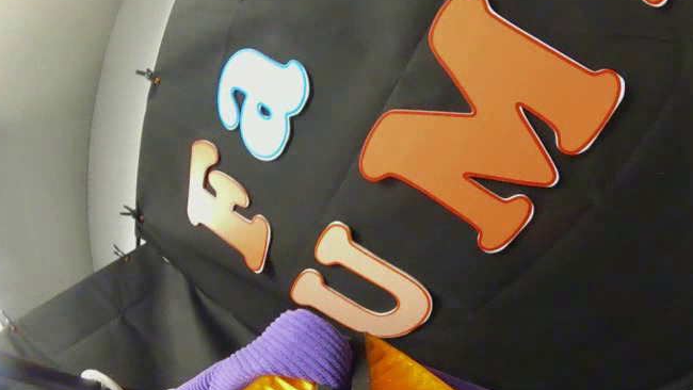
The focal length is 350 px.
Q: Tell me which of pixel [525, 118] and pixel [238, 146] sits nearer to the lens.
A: pixel [525, 118]
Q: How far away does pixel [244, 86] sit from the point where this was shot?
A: approximately 68.7 centimeters
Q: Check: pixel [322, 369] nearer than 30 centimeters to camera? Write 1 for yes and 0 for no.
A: 1
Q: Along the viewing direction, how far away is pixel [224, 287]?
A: approximately 85.2 centimeters
